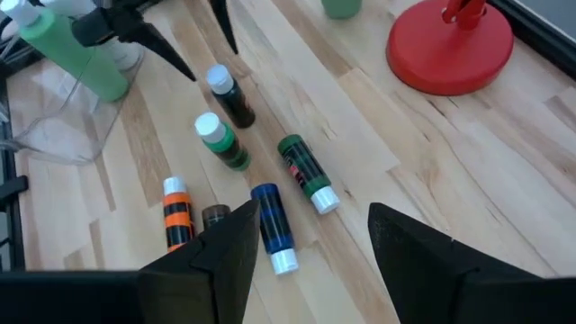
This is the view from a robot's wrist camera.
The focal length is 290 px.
Question: When the small blue paint bottle near (274, 230) is pulled away from the green bottle near (45, 31), which side of the small blue paint bottle near (274, 230) goes first, left or right?
Answer: right

Question: Suppose the small blue paint bottle near (274, 230) is pushed on its left side, camera view. Does it slide toward the green bottle near (45, 31)?
Answer: no

Question: If only the left half of the picture were kept, would the cylindrical orange bottle near (178, 223) be cropped out?
Answer: no

Question: Looking through the back of a transparency of this image, is the cap near (325, 198) on the left or right of the cylindrical orange bottle near (178, 223)?
Answer: left

